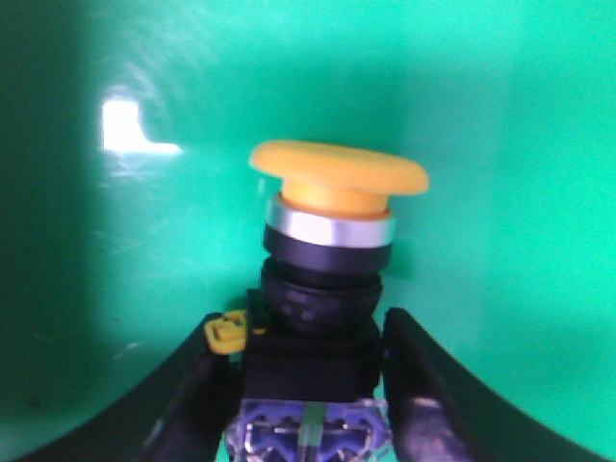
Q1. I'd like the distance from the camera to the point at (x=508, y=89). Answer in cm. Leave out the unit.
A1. 13.3

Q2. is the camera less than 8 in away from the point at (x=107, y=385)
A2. yes

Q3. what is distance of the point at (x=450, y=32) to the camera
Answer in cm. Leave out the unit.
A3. 12.7

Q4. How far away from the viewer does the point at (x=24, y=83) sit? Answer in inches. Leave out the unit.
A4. 4.4

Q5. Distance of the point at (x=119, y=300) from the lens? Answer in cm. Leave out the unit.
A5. 12.5

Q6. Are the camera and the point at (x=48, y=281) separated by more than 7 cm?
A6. yes

